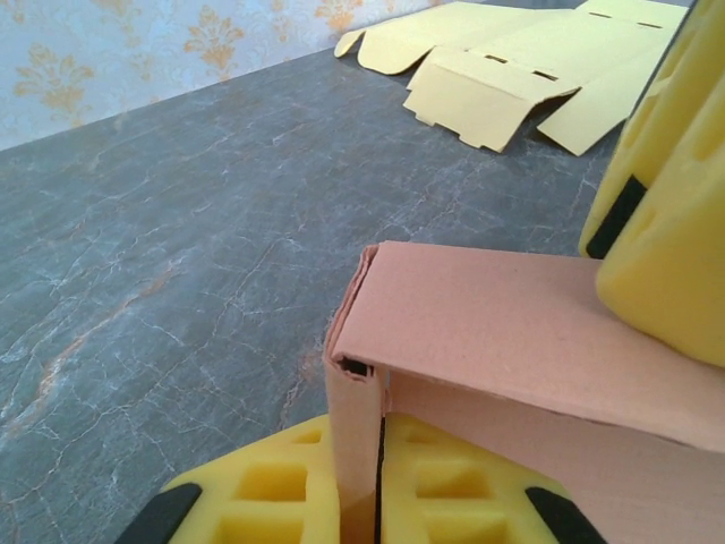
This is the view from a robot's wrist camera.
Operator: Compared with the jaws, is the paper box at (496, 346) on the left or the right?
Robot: right
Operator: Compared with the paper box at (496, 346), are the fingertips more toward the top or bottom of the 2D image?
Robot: bottom
